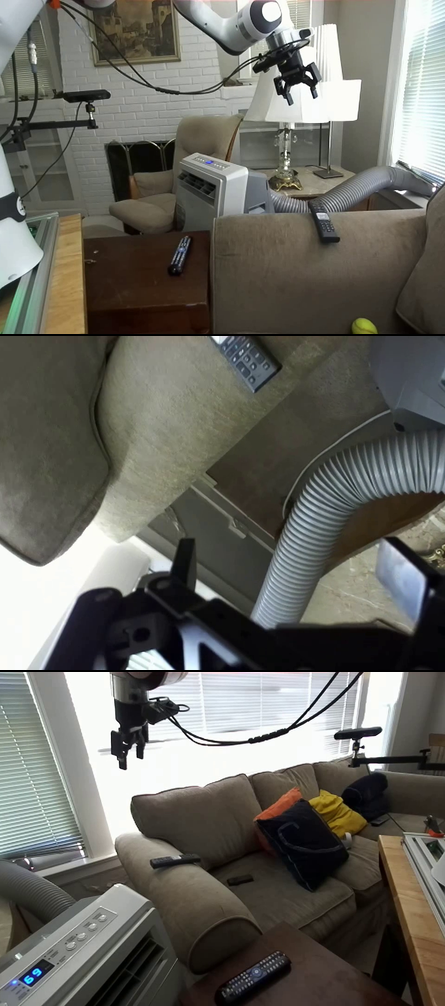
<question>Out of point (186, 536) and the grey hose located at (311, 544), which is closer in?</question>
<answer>The grey hose located at (311, 544).</answer>
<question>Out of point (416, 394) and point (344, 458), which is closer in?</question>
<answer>Point (416, 394).</answer>
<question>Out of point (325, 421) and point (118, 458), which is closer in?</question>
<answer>Point (118, 458).</answer>
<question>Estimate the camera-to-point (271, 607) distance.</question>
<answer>91 cm.</answer>
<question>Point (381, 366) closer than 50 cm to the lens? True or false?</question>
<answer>False.</answer>
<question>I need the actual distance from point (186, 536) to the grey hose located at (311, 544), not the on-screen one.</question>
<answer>53 cm.</answer>
